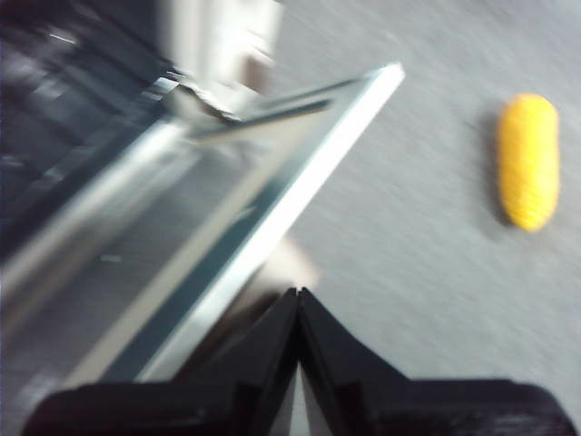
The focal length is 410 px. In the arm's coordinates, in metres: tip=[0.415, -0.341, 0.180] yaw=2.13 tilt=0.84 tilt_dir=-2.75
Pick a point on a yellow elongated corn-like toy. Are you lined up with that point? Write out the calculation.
Yellow elongated corn-like toy: pixel (529, 120)
Spot straight below the gripper: (255, 375)
Offset right in the image ≈ 0.225 m
Offset up in the image ≈ 0.206 m
Image right, in the arm's axes = (cos(yaw), sin(yaw)) = (cos(2.13), sin(2.13)) = (-0.531, 0.848)
Image up, in the arm's axes = (-sin(yaw), cos(yaw)) = (-0.848, -0.531)
Move = offset right · image right + offset up · image up = 0.225 · (-0.531, 0.848) + 0.206 · (-0.848, -0.531) = (-0.294, 0.081) m
Target = tip + move = (0.415, -0.341) + (-0.294, 0.081) = (0.121, -0.260) m
Length of the move = √((-0.294)² + 0.081²) = 0.305 m
Lined up (within 0.02 m)? 0.305 ≥ 0.02, so no
